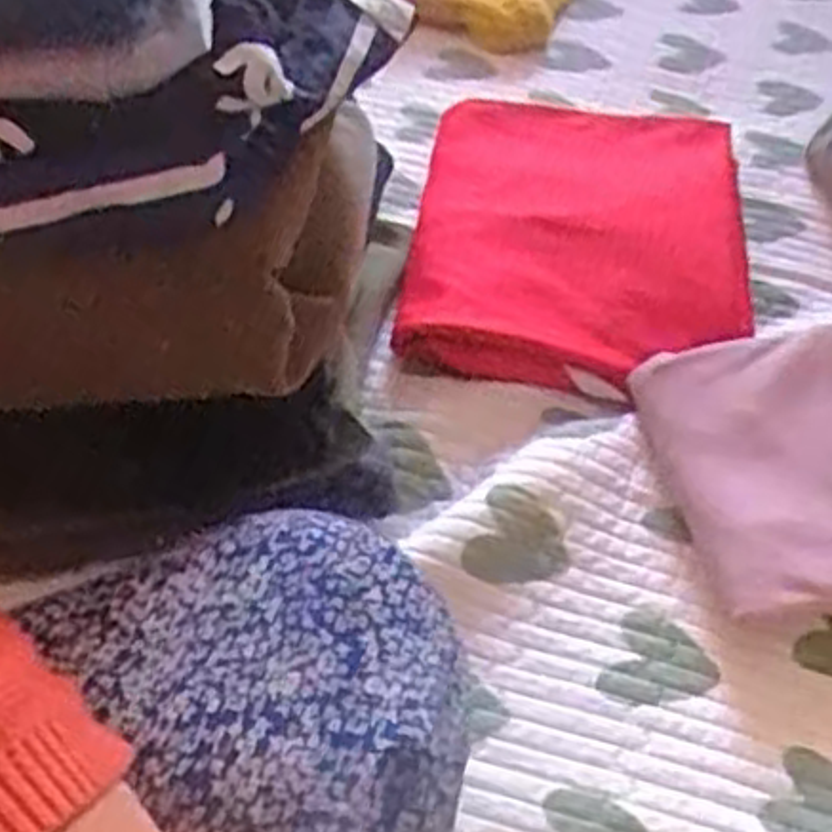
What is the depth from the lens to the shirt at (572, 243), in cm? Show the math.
Edges: (404, 268), (749, 266)
Real size across the line of sight ≈ 19.8 cm
Size in pixels = sqrt((749 - 404)^2 + (268 - 266)^2) = 345 px
Focal length ≈ 1210 px
Distance = focal length * real size / size in pixels = 1210 * 19.8 / 345 = 69.4 cm
